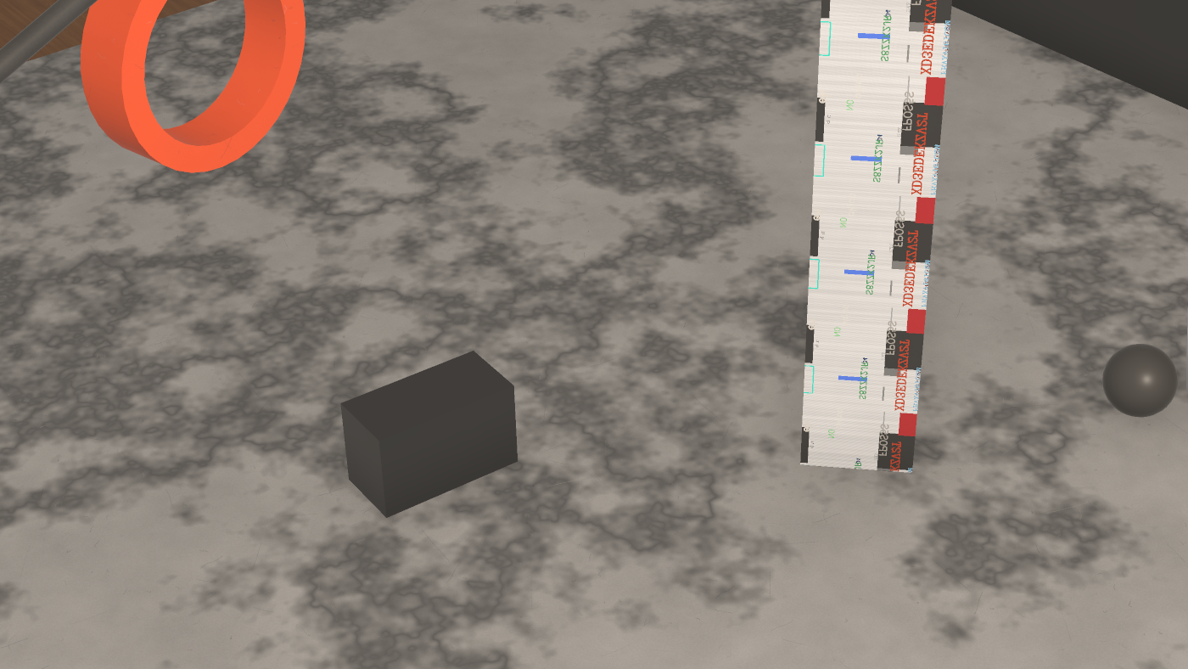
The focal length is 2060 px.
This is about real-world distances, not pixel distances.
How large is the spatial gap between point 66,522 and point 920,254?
45.7 cm

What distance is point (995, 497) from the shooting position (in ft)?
3.507

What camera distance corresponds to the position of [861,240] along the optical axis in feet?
3.318

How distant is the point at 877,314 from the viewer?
1.034 m

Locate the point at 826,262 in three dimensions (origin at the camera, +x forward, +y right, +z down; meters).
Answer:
(1.021, 0.115, -0.036)

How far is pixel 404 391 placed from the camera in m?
1.071

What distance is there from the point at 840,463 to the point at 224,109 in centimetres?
39.9

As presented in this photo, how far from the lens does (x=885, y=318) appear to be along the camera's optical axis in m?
1.035

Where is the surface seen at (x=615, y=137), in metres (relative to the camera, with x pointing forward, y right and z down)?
(1.397, 0.015, -0.133)

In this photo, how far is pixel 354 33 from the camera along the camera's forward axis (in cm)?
153.9

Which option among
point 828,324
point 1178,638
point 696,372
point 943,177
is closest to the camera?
point 1178,638

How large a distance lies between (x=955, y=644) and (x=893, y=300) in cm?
17.3

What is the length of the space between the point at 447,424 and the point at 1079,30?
2.103 feet

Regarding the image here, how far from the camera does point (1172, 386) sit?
1.104 metres

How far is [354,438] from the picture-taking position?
106.5 cm

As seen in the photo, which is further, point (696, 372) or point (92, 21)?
point (696, 372)

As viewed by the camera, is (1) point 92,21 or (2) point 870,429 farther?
(2) point 870,429
